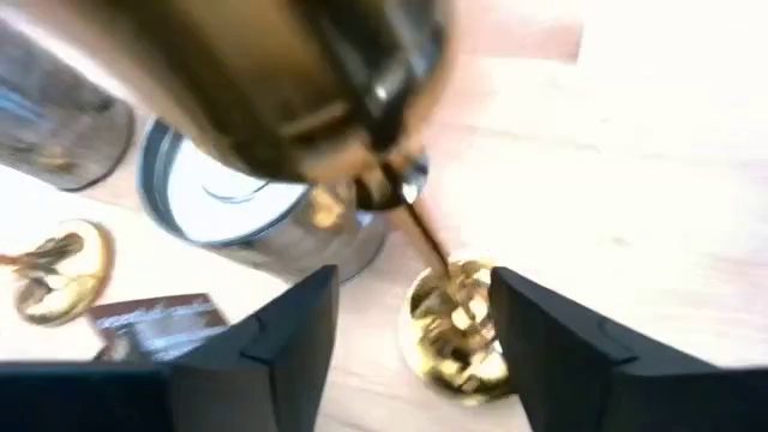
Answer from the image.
how far ahead along the gripper direction is the brass-gold holder at (462, 330)
A: 10.0 cm B: 5.4 cm
Answer: B
How big is the sideways gap from the hand to the brass-gold holder at (462, 330), and which way?
A: right by 2.7 cm B: left by 2.7 cm
Answer: A
